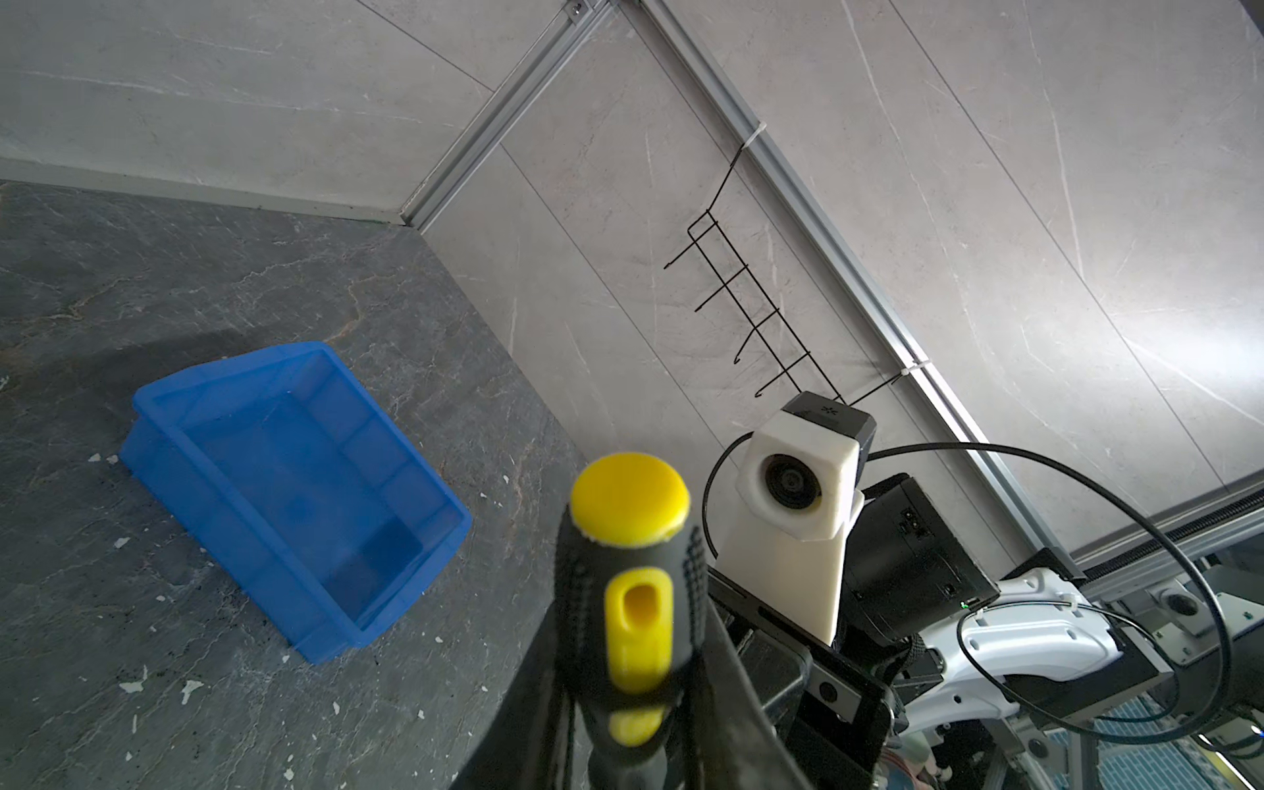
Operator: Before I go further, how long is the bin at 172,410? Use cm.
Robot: About 21.0 cm.
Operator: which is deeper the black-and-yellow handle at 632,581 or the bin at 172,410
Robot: The bin.
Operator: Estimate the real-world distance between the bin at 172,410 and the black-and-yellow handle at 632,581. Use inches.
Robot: About 14.8 in.
